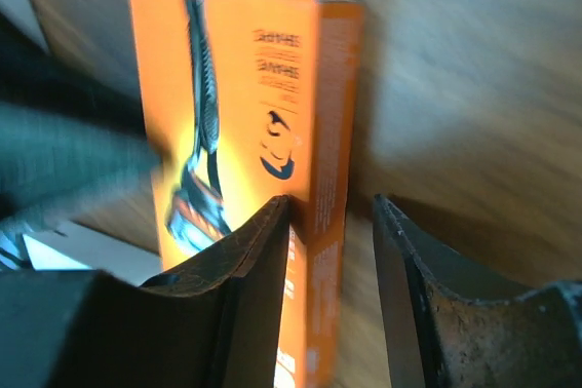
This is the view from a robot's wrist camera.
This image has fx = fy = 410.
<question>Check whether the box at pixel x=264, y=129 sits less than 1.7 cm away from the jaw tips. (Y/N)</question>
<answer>N</answer>
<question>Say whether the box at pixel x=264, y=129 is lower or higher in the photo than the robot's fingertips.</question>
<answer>higher</answer>
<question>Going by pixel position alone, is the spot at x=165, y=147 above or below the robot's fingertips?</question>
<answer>above</answer>
